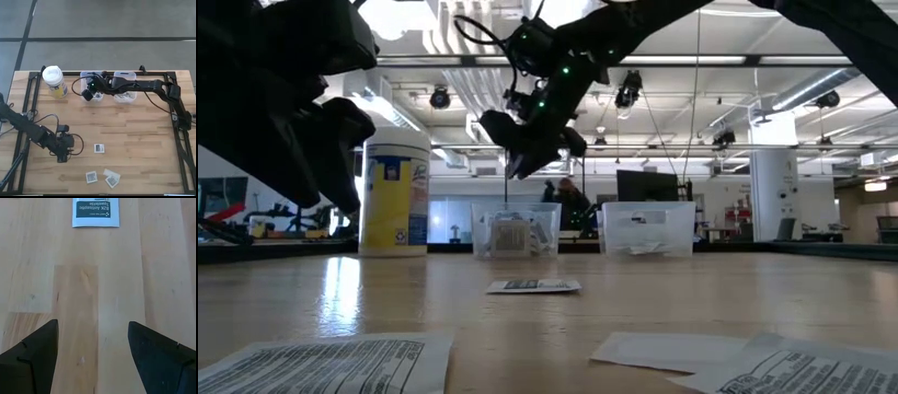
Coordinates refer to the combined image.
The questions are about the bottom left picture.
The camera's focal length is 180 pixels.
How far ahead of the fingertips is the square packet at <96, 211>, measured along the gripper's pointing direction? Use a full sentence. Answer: The approach depth from the fingertips to the square packet at <96, 211> is about 0.111 m.
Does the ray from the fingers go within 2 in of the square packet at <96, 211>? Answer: nope
